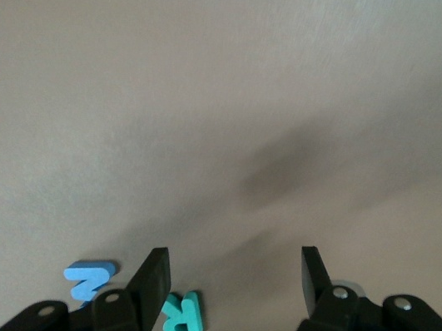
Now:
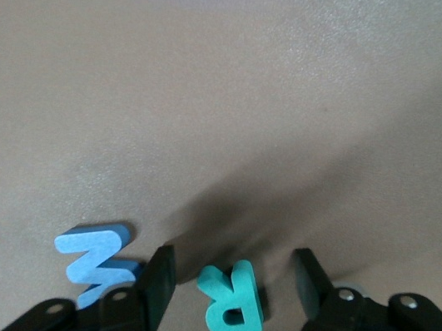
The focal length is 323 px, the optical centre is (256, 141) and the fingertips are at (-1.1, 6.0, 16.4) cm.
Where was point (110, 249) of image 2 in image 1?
[101, 280]
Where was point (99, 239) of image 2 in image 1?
[94, 273]
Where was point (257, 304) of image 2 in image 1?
[198, 321]
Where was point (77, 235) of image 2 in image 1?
[79, 269]
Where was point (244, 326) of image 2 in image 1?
out of view
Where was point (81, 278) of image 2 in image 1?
[81, 296]
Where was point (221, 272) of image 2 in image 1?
[176, 298]
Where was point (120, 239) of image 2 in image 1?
[108, 274]
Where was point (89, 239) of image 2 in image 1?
[87, 272]
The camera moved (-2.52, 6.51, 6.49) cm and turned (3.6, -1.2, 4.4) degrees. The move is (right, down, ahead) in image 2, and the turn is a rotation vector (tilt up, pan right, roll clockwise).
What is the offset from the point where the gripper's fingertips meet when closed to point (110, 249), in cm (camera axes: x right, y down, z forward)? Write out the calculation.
In image 1: (101, 280)
Lens distortion: small
With the camera's turn undone = (101, 280) rotated by (-3.6, 1.2, -4.4) degrees = (117, 315)
Shift in y = 315 - 249 = 66 px
Pixels from centre = 315 - 141 = 174 px
Depth = (focal length * move down - pixels from centre * move ahead) / shift = (323 * 6.51 - 174 * 6.49) / 66 = (2102.73 - 1129.26) / 66 = 973.47 / 66 = 14.7 cm
Right of the camera = (x - centre x) * depth / focal length = (110 - 256) * 14.7 / 323 = -6.6 cm
Down from the camera = (y - centre y) * depth / focal length = (249 - 141) * 14.7 / 323 = 4.9 cm
Offset = (right, down, depth) - fingertips = (-6.6, 4.9, 14.7) - (-1.1, 6.0, 16.4) = (-5.5, -1.1, -1.7) cm
Would the fingertips close on that exact spot? no
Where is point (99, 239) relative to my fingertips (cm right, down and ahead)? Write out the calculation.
In image 1: (94, 273)
Lens distortion: small
With the camera's turn undone = (94, 273) rotated by (-3.6, 1.2, -4.4) degrees = (109, 308)
Shift in y = 308 - 239 = 69 px
Pixels from centre = 308 - 141 = 167 px
Depth = (focal length * move down - pixels from centre * move ahead) / shift = (323 * 6.51 - 167 * 6.49) / 69 = (2102.73 - 1083.83) / 69 = 1018.9 / 69 = 14.8 cm
Right of the camera ~ -7.3 cm
Down from the camera ~ 4.6 cm
Offset = (right, down, depth) - fingertips = (-7.3, 4.6, 14.8) - (-1.1, 6.0, 16.4) = (-6.2, -1.4, -1.6) cm
Would the fingertips close on that exact spot? no
